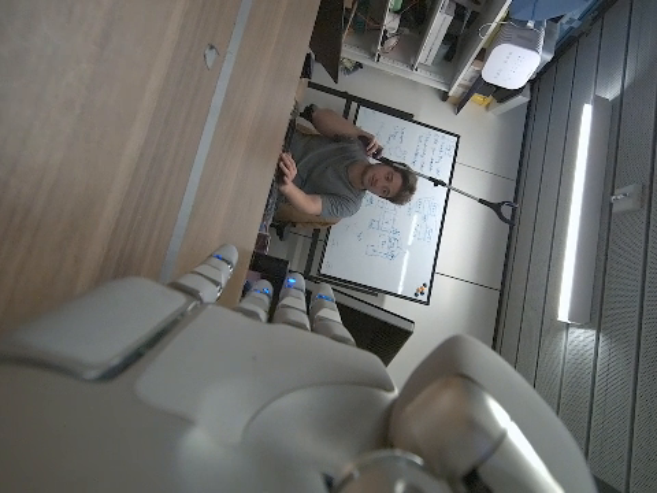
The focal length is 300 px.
Say which is more distant from the camera: the surface at (412, 81) or the surface at (612, 338).
Answer: the surface at (412, 81)
Say which is more distant from the camera: the surface at (516, 322) or the surface at (608, 233).
Answer: the surface at (516, 322)
Say which is more distant from the camera: the surface at (440, 151) or the surface at (620, 170).
Answer: the surface at (440, 151)
What's the distance to the surface at (583, 22) from the camera position?
Answer: 1.93 m
Report the point-to-point distance between the surface at (583, 22) and the surface at (516, 322).
Answer: 1.93 m
Can you estimate how far the surface at (608, 233) is from the surface at (412, 81)?
Answer: 1.77 m
